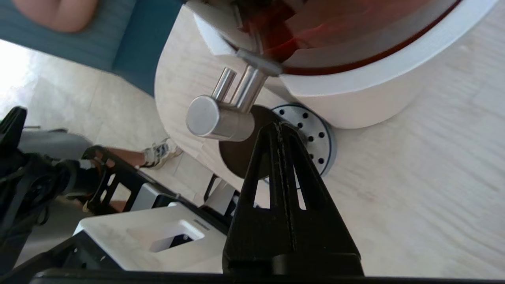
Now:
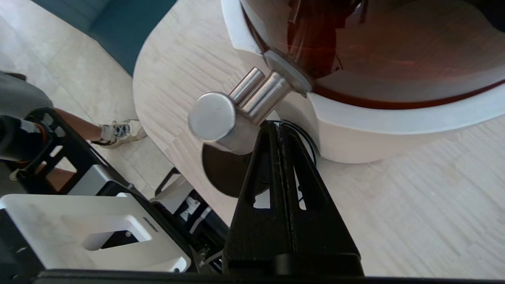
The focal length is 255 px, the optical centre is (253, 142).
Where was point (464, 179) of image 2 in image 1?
[488, 113]
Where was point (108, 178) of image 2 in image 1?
[157, 193]
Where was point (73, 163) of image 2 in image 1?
[127, 186]
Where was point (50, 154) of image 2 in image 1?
[108, 183]
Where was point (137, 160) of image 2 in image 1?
[181, 174]
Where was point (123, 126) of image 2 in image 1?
[162, 146]
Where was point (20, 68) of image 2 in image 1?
[69, 118]
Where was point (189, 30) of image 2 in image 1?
[191, 45]
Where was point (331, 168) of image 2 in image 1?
[349, 135]
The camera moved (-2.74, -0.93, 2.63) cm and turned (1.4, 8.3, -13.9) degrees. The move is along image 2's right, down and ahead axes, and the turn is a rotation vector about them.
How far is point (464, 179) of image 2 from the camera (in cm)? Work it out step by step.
Match in image 1: (488, 113)
Lens distortion: small
With the camera's turn undone = (488, 113) rotated by (-1.4, -8.3, 13.9) degrees = (427, 169)
Shift in x = 427 − 464 = -37 px
Pixels from centre = 427 − 253 = 174 px
Depth = (focal length × move right − pixels from centre × move ahead) ÷ shift = (255 × (-2.74) − 174 × 2.63) ÷ (-37) = (-698.7 − 457.62) ÷ (-37) = -1156.32 ÷ (-37) = 31.3 cm
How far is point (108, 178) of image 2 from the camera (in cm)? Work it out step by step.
Match in image 1: (157, 193)
Lens distortion: small
With the camera's turn undone = (157, 193) rotated by (-1.4, -8.3, 13.9) degrees = (101, 172)
Shift in x = 101 − 108 = -7 px, too small to triangulate
Depth by eye ≈ 49.4 cm
